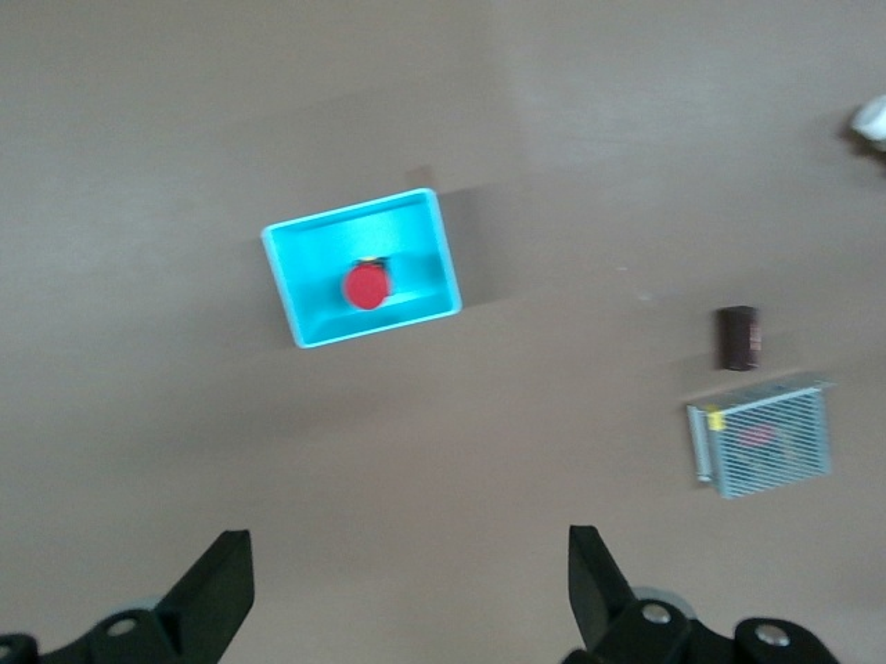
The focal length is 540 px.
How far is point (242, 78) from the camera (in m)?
0.474
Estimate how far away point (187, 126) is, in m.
0.482
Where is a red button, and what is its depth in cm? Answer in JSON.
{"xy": [367, 284], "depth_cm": 44.5}
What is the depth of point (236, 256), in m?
0.511
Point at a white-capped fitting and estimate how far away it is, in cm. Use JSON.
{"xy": [863, 123], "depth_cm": 47.8}
